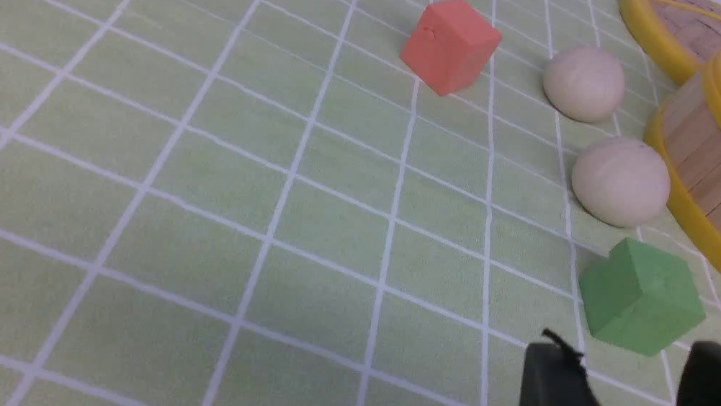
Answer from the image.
> Which one is more distant from the lens: the spot at pixel (632, 166) or the spot at pixel (542, 359)?
The spot at pixel (632, 166) is further away.
> Give the depth of the spot at pixel (12, 200) relative to the camera. No need to be exact.
22 centimetres, roughly.
> closer to camera: the spot at pixel (90, 371) or the spot at pixel (365, 297)?
The spot at pixel (90, 371) is nearer the lens.
